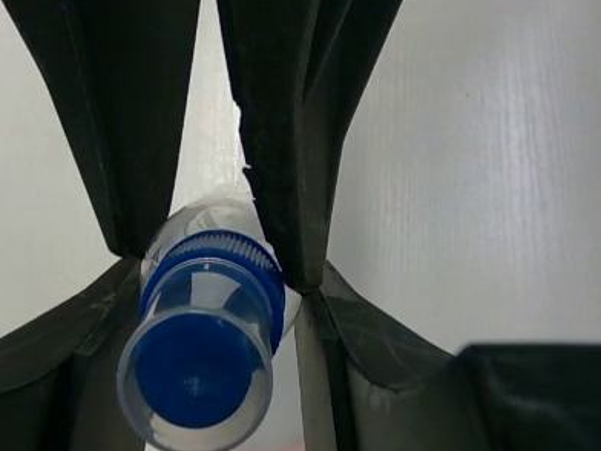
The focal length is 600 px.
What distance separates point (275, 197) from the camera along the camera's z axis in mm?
93

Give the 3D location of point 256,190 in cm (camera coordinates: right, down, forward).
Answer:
(-0.7, -0.5, 9.3)

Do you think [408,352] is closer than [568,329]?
Yes

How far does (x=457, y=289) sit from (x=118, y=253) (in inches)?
10.73

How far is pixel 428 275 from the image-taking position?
13.80 inches

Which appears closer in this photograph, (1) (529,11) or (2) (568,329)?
(2) (568,329)

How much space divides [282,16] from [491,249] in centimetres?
30.4

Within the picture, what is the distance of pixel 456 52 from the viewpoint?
0.37 m

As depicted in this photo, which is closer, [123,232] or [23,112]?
[123,232]

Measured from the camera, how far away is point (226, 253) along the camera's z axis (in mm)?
86

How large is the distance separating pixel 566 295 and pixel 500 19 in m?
0.17

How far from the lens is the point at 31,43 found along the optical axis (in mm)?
83

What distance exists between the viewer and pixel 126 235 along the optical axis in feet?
0.34

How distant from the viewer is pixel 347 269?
351 millimetres

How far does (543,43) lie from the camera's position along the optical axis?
37.6 cm

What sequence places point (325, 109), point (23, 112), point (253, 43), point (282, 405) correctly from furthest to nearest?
point (23, 112)
point (282, 405)
point (325, 109)
point (253, 43)

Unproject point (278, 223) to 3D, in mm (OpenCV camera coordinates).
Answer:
(-4, 0, 96)

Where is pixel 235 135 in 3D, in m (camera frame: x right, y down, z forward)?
(-0.040, -0.055, 0.363)

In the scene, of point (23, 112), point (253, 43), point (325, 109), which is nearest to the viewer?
point (253, 43)

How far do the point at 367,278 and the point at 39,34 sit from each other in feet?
0.94

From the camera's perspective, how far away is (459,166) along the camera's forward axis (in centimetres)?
36.2

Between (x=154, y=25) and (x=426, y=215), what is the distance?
0.28 m

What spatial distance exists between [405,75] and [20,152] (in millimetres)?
244
